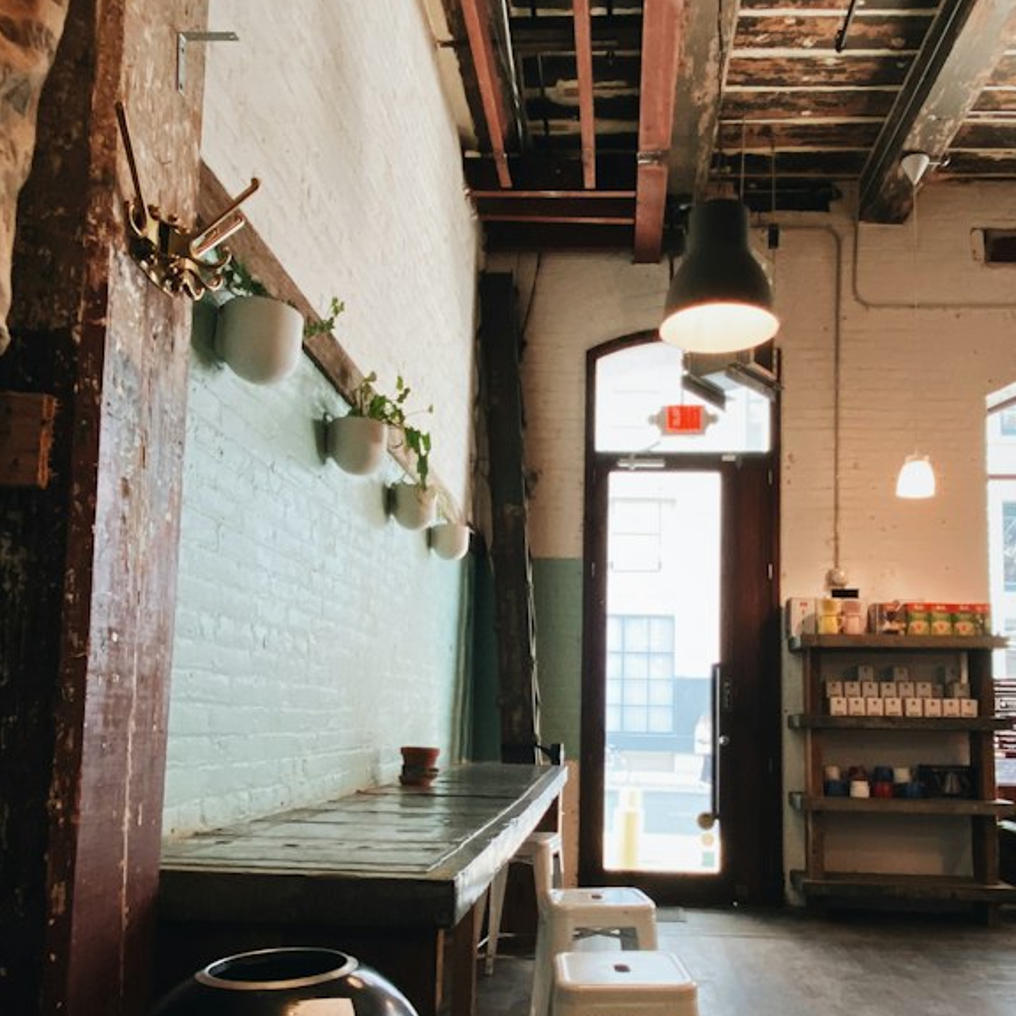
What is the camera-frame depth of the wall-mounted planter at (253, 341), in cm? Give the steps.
Edges: (213, 338), (303, 338)
Physical size across the view ≈ 18.4 cm
Size in pixels = 303 - 213 = 90 px
Focal length ≈ 1070 px
Distance = focal length · physical size / size in pixels = 1070 · 18.4 / 90 = 218.8 cm
